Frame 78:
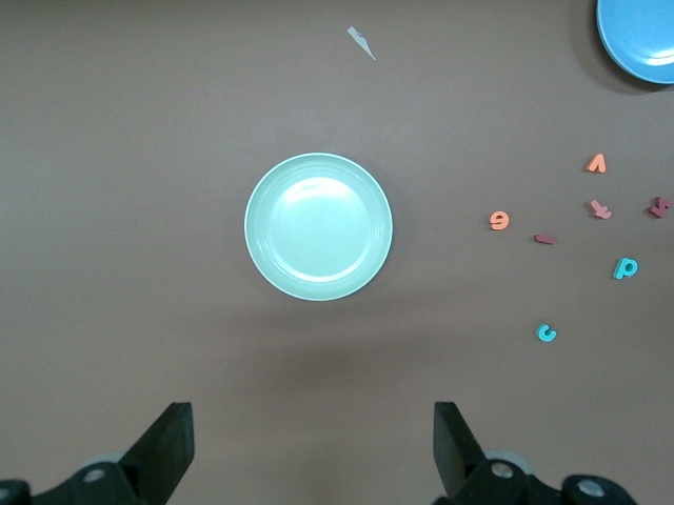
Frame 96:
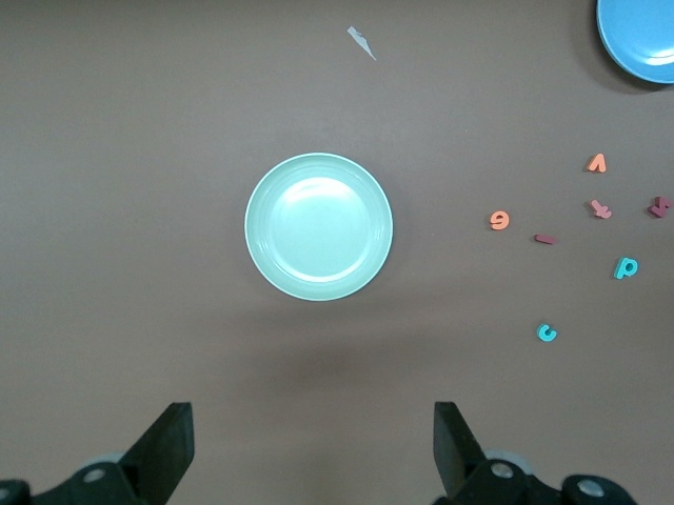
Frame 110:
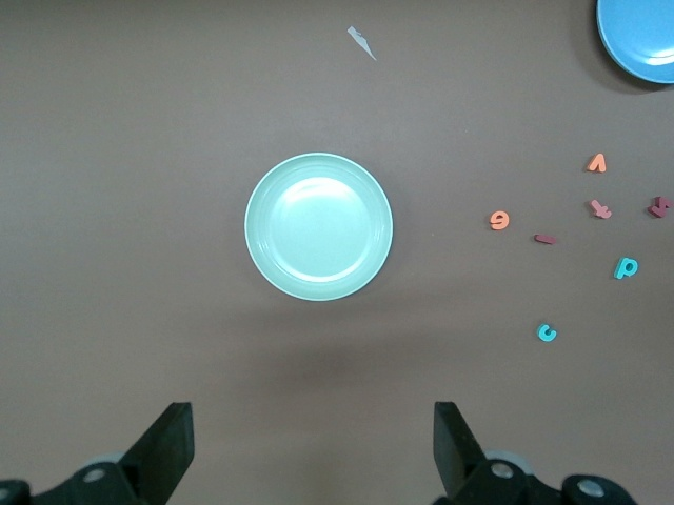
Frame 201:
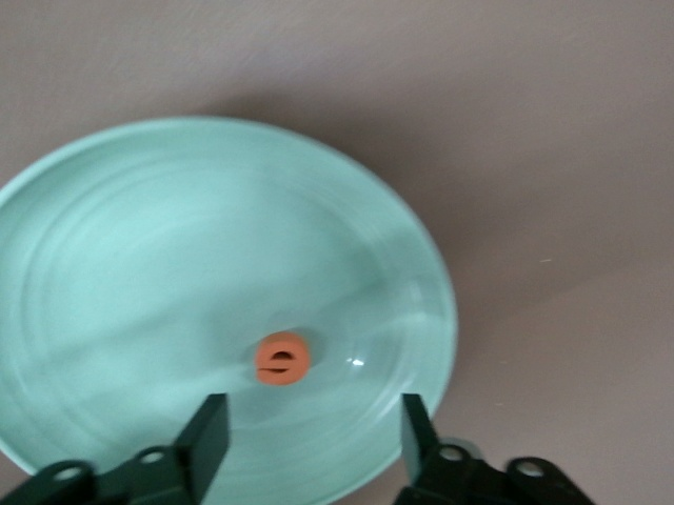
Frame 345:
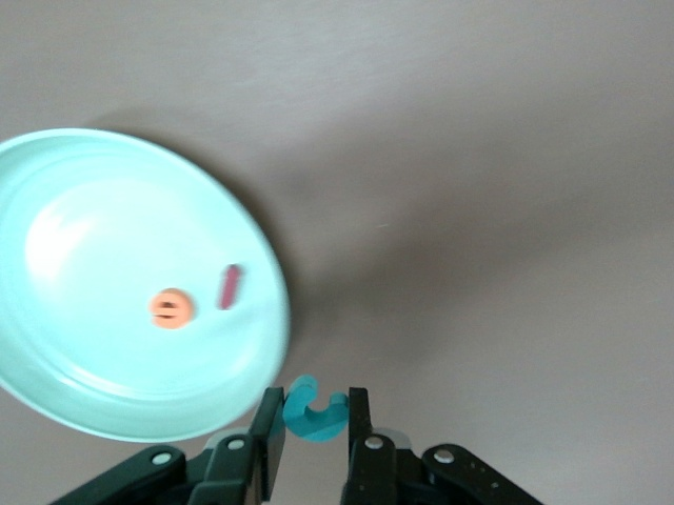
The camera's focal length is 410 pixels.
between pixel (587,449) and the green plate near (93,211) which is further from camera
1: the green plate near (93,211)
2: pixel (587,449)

2

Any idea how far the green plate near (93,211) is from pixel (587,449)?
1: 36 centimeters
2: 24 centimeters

1

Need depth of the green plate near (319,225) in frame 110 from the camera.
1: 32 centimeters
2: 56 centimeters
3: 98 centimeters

2

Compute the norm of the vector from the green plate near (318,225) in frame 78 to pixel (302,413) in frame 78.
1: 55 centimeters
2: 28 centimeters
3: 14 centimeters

2

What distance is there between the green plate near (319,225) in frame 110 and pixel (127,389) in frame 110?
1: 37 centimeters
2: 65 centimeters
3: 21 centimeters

1

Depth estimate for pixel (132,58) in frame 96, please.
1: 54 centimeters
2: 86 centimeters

1

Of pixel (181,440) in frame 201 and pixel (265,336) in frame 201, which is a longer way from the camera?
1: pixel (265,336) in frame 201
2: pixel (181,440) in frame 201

1

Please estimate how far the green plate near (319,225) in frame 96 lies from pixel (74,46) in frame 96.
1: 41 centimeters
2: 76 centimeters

1

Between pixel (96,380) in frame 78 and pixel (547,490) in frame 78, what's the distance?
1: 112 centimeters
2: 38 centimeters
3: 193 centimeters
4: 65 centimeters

4

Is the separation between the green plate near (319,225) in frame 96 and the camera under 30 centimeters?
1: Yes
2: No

2

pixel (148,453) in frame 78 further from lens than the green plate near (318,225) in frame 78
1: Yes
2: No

2

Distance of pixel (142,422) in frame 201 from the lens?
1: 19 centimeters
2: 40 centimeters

1

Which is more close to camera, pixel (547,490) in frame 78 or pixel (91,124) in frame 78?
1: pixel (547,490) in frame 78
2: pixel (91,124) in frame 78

1

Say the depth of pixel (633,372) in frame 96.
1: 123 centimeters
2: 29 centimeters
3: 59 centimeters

3

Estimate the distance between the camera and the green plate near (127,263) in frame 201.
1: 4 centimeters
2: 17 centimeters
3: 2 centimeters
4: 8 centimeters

2

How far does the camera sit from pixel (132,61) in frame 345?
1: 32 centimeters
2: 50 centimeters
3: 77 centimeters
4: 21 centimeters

4

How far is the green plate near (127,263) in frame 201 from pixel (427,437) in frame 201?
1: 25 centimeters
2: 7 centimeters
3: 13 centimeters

3

